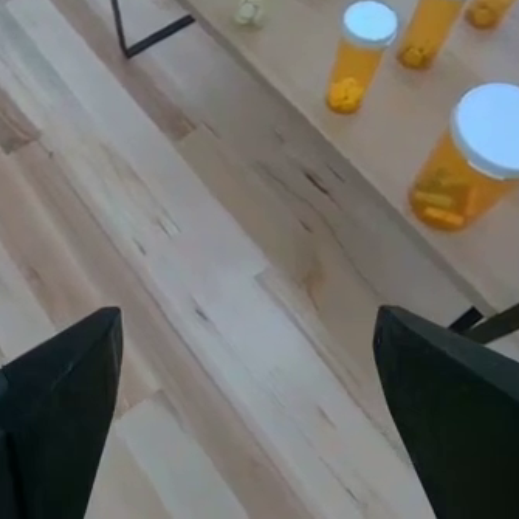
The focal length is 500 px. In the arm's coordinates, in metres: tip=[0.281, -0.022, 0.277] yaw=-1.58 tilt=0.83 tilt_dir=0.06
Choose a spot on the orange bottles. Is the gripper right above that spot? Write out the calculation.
Orange bottles: at (485, 152)
Spot straight below the gripper: (245, 444)
Error right in the image ~ 0.102 m
Error up in the image ~ 0.095 m
Image right, in the arm's axes = (cos(yaw), sin(yaw)) = (cos(-1.58), sin(-1.58)) = (-0.009, -1.000)
Image up, in the arm's axes = (-sin(yaw), cos(yaw)) = (1.000, -0.009)
Move = error right * image right + error up * image up = 0.102 * (-0.009, -1.000) + 0.095 * (1.000, -0.009) = (0.094, -0.103) m
Goal = tip + move = (0.281, -0.022) + (0.094, -0.103) = (0.375, -0.125) m
Distance to move = sqrt(0.094**2 + (-0.103)**2) = 0.139 m
Lined up (within 0.02 m)? 0.139 >= 0.02, so no
